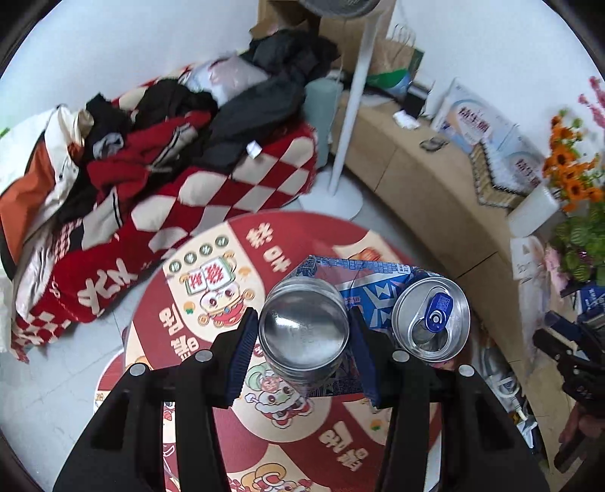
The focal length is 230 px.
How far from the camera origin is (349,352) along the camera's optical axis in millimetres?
117

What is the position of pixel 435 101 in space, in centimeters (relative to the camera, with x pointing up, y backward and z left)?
(59.3, -66.0, -53.2)

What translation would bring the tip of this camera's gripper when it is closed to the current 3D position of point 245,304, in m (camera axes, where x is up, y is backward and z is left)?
(-0.048, -0.223, 0.088)

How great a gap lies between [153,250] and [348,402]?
0.692m

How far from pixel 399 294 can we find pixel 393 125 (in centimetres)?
72.9

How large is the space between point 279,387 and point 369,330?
0.882ft

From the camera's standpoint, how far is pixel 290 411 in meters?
0.284

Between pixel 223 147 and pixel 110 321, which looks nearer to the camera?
pixel 223 147

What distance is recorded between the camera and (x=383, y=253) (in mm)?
422

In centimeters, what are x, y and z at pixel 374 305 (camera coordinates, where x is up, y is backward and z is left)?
(-3.3, -13.3, -4.4)

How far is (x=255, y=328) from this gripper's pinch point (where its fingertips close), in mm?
30

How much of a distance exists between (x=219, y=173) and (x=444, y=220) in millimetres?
696

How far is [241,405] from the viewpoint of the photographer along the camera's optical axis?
0.280 m

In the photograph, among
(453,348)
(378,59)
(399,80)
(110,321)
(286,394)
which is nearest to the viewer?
(453,348)

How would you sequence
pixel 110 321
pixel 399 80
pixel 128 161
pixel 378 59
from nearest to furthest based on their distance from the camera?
pixel 128 161, pixel 399 80, pixel 110 321, pixel 378 59

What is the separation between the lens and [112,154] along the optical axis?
47.7 centimetres

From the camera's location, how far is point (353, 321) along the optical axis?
108 mm

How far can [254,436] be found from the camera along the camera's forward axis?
0.847 ft

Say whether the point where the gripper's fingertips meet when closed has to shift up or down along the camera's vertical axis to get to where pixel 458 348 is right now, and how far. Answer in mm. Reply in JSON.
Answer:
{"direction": "down", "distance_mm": 24}

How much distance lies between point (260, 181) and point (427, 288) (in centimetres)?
71.7

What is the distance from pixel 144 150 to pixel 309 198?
689 mm

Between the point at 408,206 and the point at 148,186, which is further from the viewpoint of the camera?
the point at 408,206

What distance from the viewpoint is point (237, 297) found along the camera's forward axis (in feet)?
1.173

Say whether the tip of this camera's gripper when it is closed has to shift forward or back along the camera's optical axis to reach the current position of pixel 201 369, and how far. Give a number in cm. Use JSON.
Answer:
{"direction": "back", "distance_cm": 6.3}

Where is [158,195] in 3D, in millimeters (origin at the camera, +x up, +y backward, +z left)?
(163, -572, 416)

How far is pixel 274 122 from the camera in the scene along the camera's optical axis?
22.96 inches

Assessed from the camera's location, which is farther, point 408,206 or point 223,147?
point 408,206
